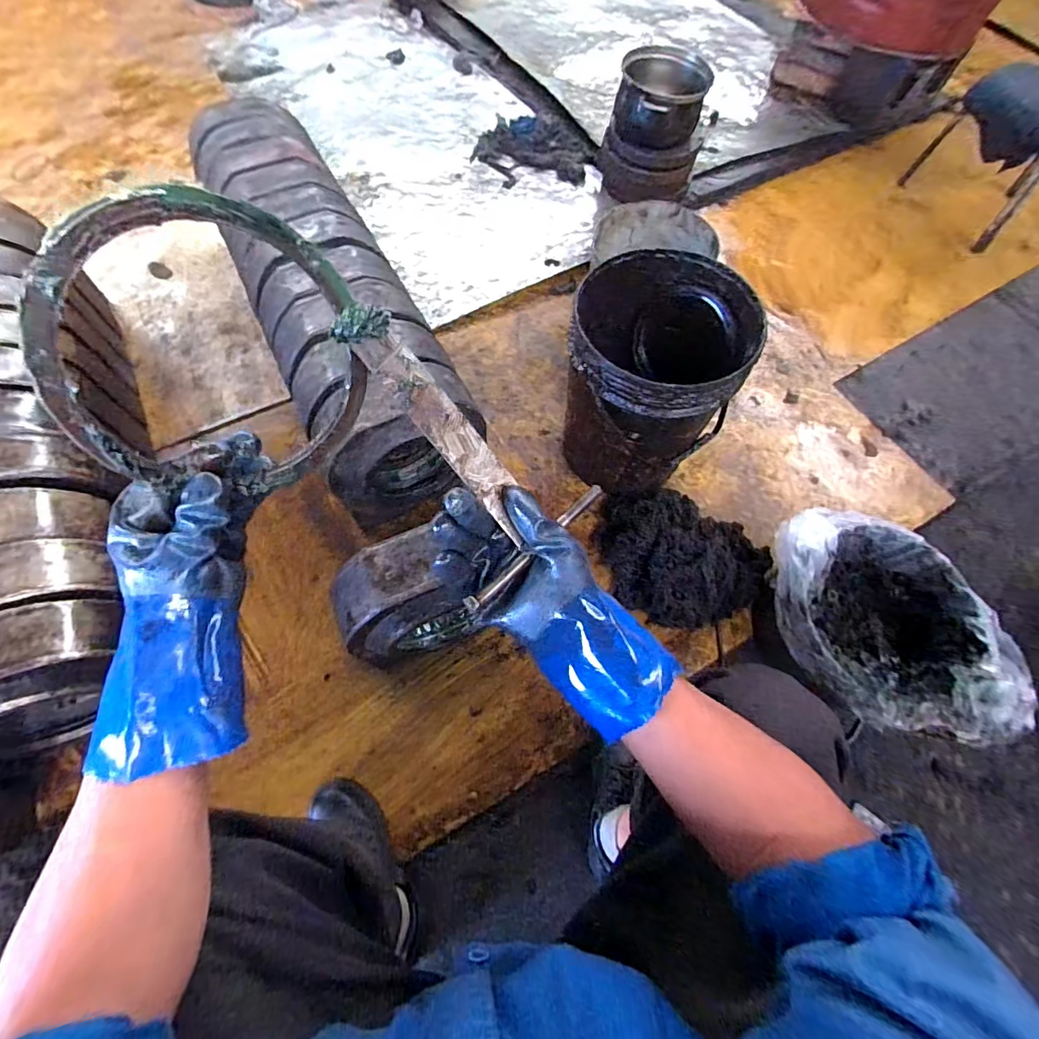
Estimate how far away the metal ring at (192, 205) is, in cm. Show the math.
Opposite edges: (25, 365), (364, 365)
Actual span ≈ 23.3 cm
Apparent span = 364 - 25 = 339 px
Focal length ≈ 480 px
Distance = focal length × actual span / apparent span = 480 × 23.3 / 339 = 33.0 cm
